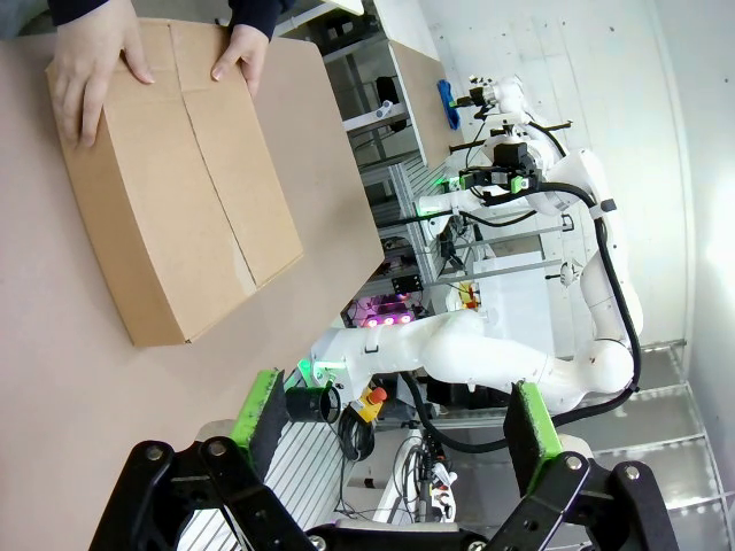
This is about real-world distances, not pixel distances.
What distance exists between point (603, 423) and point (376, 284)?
6.775 feet

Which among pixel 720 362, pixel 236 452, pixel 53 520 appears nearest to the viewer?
pixel 236 452

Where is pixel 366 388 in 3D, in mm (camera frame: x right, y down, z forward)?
(-4, 277, 1059)

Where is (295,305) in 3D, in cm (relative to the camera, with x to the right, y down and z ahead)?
(-12.8, 4.3, 72.8)

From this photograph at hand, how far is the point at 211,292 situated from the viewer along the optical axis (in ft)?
1.39

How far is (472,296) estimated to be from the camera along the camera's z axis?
81.09 inches

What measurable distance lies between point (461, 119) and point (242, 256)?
2343mm

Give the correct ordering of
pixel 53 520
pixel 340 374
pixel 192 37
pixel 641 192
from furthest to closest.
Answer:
1. pixel 641 192
2. pixel 340 374
3. pixel 192 37
4. pixel 53 520

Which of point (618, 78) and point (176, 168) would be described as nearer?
point (176, 168)

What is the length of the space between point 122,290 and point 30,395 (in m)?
0.15

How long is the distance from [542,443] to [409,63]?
1930mm

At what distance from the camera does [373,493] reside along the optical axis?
102.7 centimetres

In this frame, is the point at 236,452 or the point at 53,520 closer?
the point at 236,452

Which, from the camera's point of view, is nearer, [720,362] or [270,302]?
[270,302]

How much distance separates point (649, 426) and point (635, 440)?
17.7 centimetres

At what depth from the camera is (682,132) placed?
2277mm

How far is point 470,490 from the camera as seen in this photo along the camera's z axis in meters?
2.47

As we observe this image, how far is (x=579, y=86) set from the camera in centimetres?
246.3

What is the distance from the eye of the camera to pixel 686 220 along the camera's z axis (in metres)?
2.52

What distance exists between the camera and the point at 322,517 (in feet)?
2.96

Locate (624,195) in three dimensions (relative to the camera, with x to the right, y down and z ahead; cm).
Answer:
(190.7, -64.2, 266.7)

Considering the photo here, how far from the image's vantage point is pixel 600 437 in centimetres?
253.1

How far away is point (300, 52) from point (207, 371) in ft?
2.40
